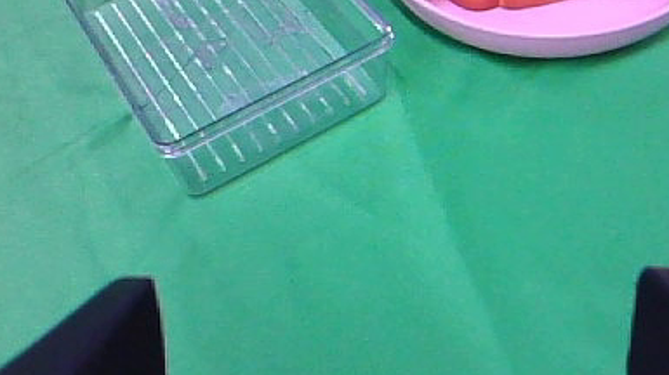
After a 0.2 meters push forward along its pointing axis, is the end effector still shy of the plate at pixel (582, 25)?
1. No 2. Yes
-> 2. Yes
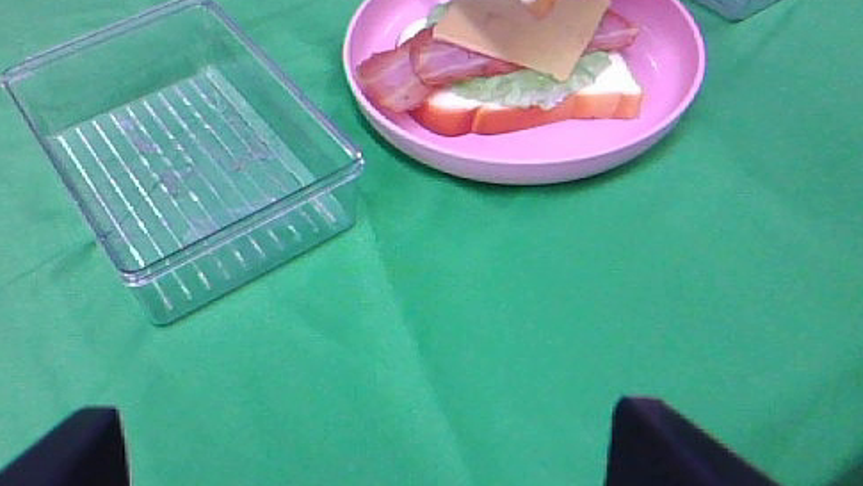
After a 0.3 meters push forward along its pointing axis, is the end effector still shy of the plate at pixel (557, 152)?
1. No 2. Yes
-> 2. Yes
